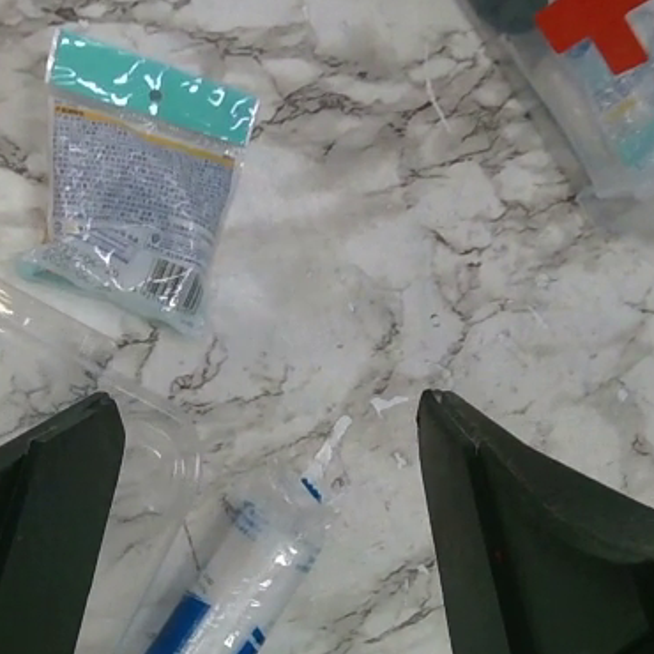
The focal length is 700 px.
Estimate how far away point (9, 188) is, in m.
0.248
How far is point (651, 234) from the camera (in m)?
0.348
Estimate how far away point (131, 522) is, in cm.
26.3
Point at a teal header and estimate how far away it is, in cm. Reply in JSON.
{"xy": [101, 73], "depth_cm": 24.4}
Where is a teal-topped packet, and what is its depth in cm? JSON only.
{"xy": [151, 135], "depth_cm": 25.1}
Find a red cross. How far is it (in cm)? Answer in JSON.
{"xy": [596, 2], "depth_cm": 25.4}
